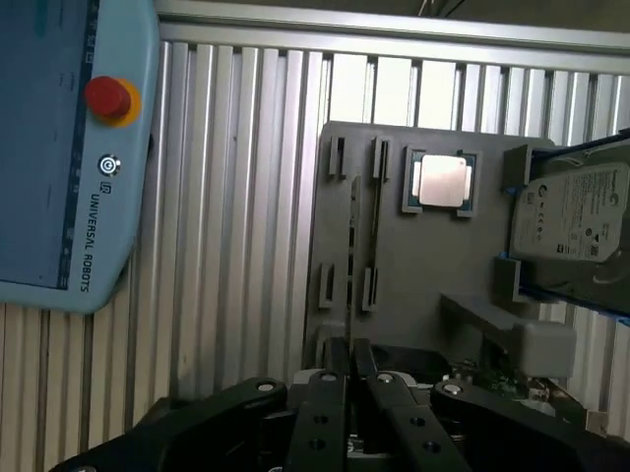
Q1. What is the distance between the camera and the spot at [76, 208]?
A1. Measured from the camera, the spot at [76, 208] is 306 millimetres away.

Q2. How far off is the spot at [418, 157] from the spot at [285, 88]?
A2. distance from the spot at [285, 88] to the spot at [418, 157] is roughly 131 millimetres

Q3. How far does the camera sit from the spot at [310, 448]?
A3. Seen from the camera, the spot at [310, 448] lies at a depth of 75 millimetres.

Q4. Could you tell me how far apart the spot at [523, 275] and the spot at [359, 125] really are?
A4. The straight-line distance between the spot at [523, 275] and the spot at [359, 125] is 185 millimetres.

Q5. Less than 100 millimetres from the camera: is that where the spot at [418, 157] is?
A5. no

